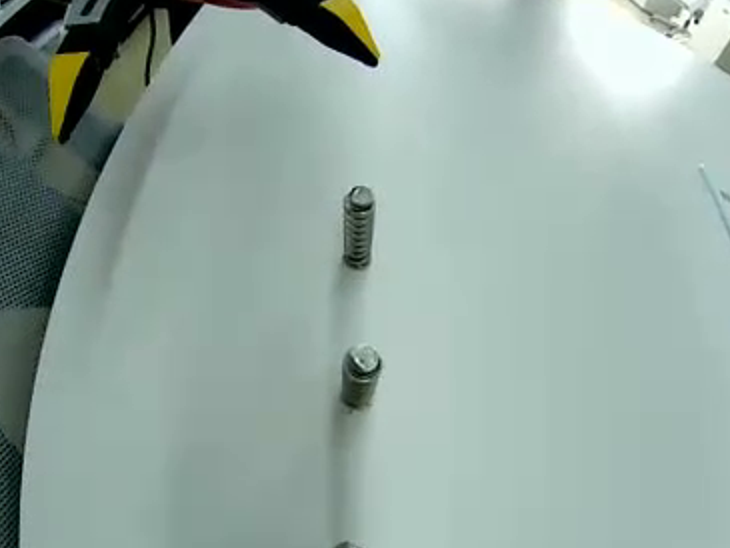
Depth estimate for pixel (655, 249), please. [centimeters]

around 28.0 cm

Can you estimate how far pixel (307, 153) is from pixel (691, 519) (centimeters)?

around 35.9 cm

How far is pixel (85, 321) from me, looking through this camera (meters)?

around 0.221 m

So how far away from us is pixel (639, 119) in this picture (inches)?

around 14.7 in

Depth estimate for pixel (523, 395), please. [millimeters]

around 214 mm

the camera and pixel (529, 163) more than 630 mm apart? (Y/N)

N

